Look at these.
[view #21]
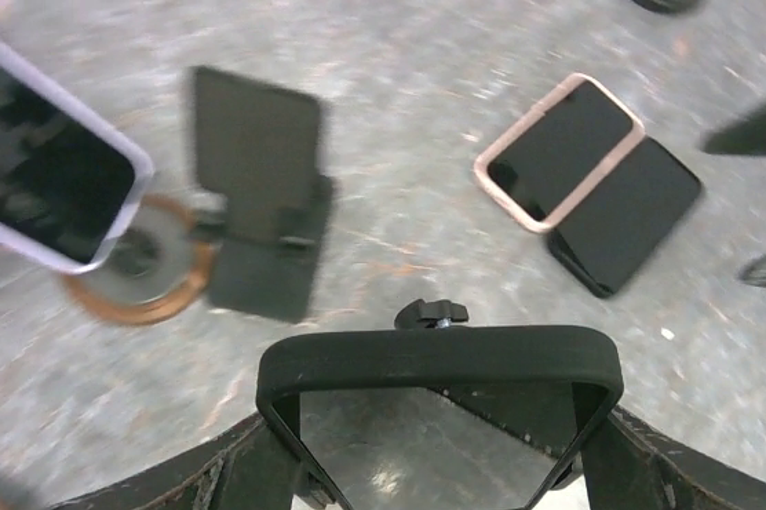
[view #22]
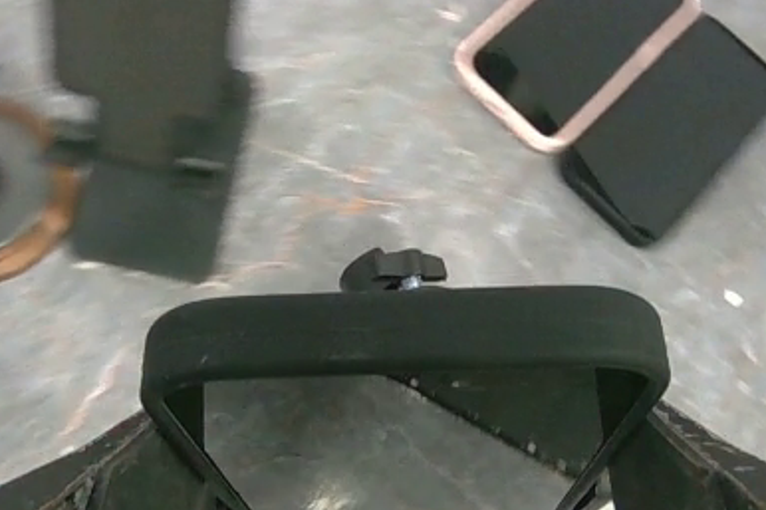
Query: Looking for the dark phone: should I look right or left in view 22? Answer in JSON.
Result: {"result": "right"}
